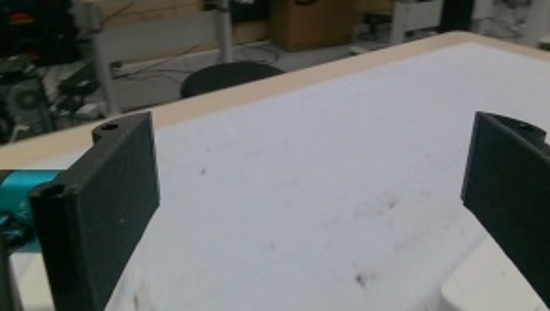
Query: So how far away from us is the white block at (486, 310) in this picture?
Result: 7 inches
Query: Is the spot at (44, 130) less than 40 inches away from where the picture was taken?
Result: no
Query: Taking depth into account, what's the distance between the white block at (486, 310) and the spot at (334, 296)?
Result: 3 inches
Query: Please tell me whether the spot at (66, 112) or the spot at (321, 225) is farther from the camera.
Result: the spot at (66, 112)
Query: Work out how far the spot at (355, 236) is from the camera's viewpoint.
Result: 11 inches
